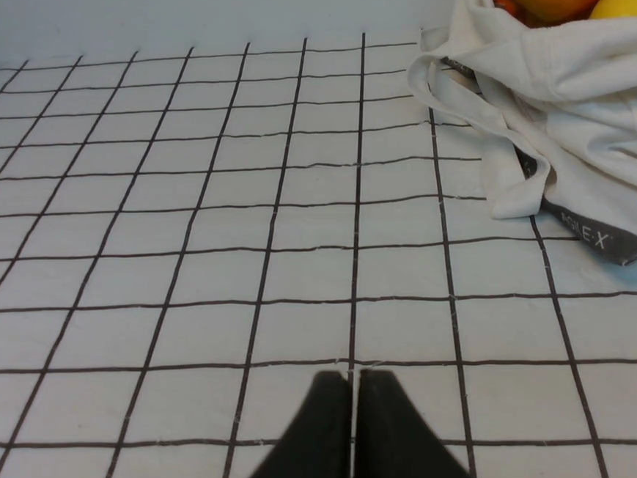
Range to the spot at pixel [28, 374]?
12.3 in from the camera.
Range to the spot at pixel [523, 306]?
12.2 in from the camera.
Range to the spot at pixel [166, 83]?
20.7 in from the camera.
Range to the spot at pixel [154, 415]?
11.3 in from the camera.
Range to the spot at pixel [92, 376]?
12.1 in from the camera.
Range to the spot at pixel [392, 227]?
14.3 in from the camera.
